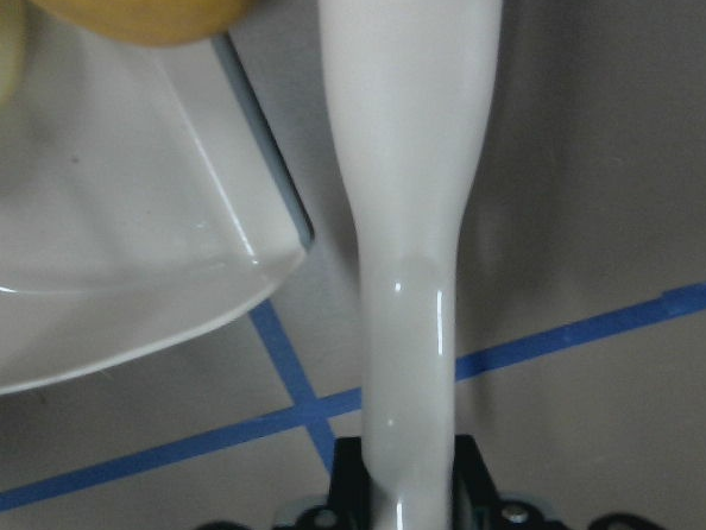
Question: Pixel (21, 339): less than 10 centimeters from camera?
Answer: No.

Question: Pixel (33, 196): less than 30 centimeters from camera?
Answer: Yes.

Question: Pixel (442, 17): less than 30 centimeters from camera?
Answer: Yes.

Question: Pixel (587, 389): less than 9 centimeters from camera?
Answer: No.

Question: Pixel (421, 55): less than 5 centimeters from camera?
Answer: No.

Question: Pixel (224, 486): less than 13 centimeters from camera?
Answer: No.

